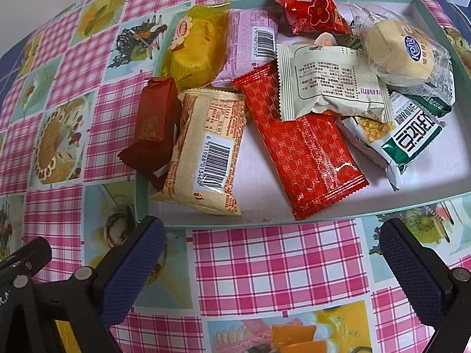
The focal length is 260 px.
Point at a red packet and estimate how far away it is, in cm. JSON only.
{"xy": [318, 171], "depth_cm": 18.2}
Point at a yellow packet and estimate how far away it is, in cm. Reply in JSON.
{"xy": [196, 53], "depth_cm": 20.4}
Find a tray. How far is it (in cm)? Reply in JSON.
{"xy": [463, 160], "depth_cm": 18.0}
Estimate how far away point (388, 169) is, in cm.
16.1
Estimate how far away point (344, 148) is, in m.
0.184
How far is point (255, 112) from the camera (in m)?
0.191
